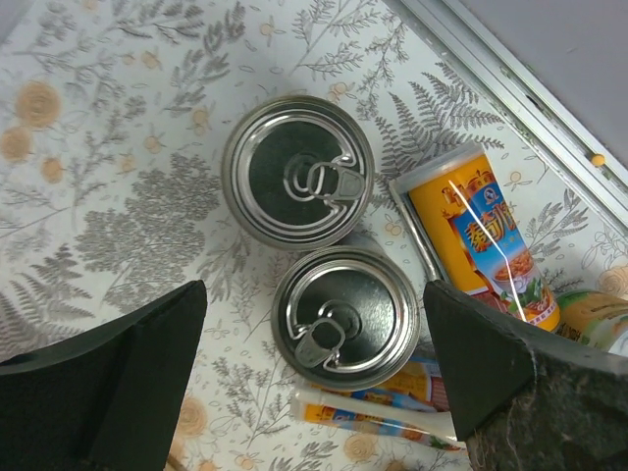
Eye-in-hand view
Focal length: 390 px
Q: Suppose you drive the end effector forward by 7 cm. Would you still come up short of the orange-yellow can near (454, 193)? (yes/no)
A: Yes.
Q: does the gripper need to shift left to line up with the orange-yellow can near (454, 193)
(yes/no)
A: No.
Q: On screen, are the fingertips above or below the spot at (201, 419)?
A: Above.
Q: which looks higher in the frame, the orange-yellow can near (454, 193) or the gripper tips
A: The orange-yellow can near (454, 193).
